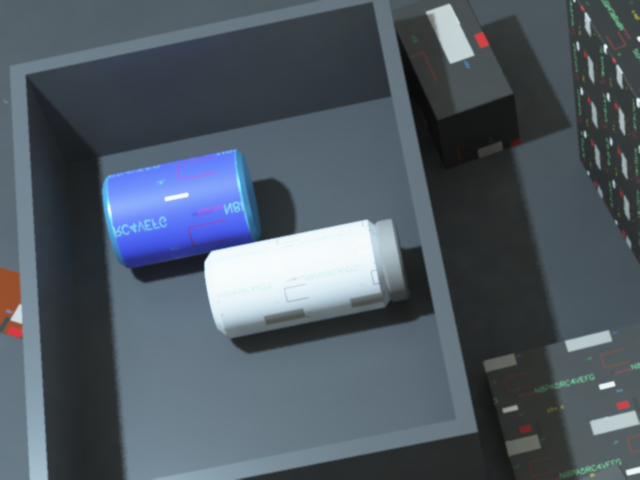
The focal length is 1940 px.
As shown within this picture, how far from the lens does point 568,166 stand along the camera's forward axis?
152.2cm

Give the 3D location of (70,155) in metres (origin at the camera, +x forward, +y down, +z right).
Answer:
(1.593, -0.069, -0.205)

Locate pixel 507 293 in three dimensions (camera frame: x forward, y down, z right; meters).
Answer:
(1.464, 0.040, 0.142)

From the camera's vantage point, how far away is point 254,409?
143.9 cm

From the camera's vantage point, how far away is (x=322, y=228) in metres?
1.522

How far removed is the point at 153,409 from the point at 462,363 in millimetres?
274

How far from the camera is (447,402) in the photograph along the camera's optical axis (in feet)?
4.644

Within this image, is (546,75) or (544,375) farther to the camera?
(546,75)

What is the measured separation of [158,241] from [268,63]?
0.172 m

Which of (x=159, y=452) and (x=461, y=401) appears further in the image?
(x=159, y=452)

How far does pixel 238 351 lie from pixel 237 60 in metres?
0.233

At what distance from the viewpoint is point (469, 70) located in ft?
4.946

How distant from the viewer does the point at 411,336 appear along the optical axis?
145.3 cm

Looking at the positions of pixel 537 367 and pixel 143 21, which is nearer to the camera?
pixel 537 367

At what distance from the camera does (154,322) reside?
58.96 inches

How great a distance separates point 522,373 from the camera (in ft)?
4.595

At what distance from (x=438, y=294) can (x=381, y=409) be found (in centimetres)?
13.1

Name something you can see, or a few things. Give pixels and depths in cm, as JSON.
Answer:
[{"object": "jar", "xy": [306, 277], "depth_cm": 142.4}]
